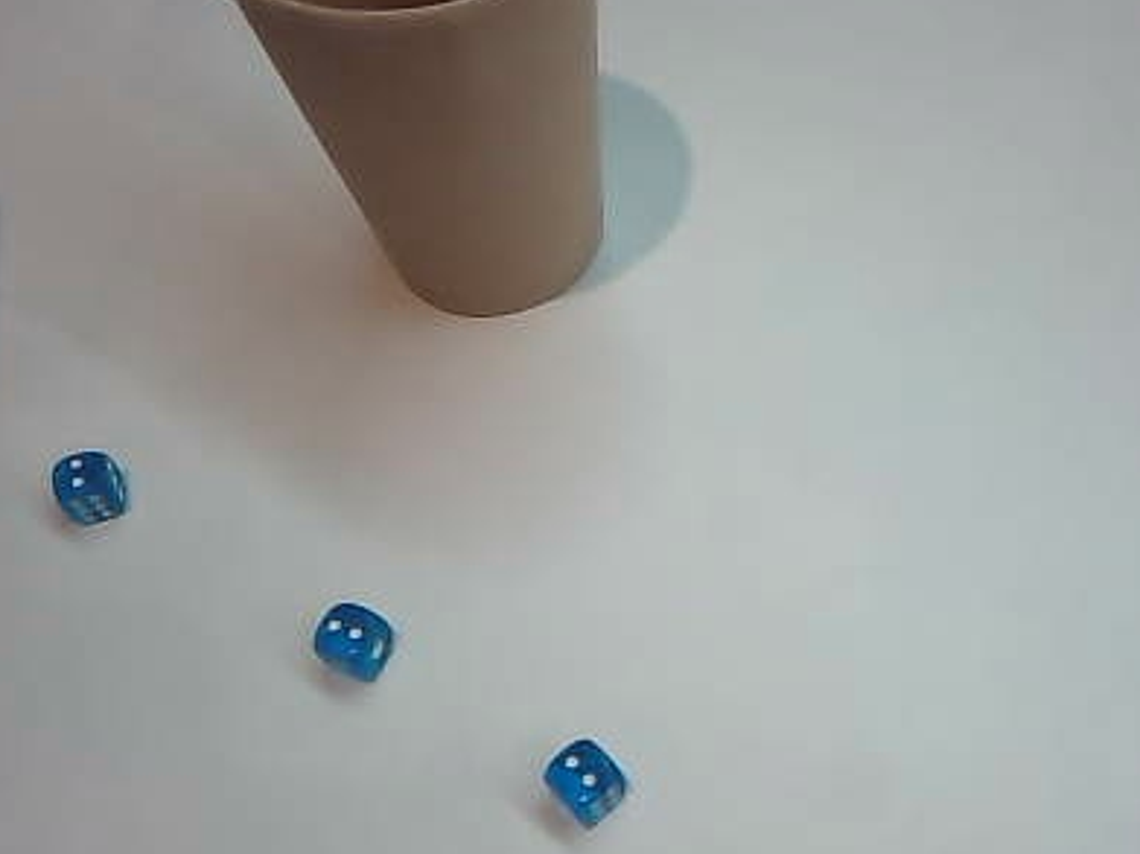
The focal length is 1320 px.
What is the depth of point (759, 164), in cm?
32.6
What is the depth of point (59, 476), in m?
0.286
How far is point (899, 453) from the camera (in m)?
0.281
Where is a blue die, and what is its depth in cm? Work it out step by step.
Location: (584, 776)
Opposite edges: (558, 753), (614, 809)
Size in the image = √((614 − 558)² + (809 − 753)²) = 79 px
True size ≈ 1.4 cm
Depth = focal length × true size / size in the image = 1320 × 1.4 / 79 = 23.4 cm
